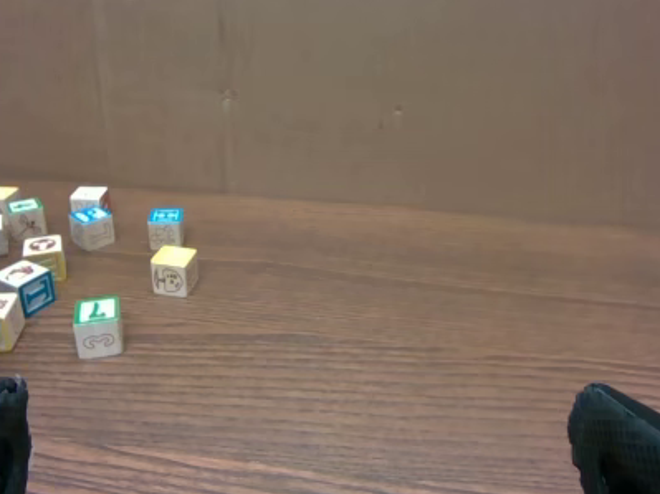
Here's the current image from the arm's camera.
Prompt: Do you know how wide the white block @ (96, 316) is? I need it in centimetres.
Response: 3.2 cm.

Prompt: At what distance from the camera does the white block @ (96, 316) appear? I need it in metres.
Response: 0.370 m.

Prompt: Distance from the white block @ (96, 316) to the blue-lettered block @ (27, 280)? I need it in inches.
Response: 3.2 in.

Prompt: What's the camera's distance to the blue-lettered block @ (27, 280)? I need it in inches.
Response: 16.1 in.

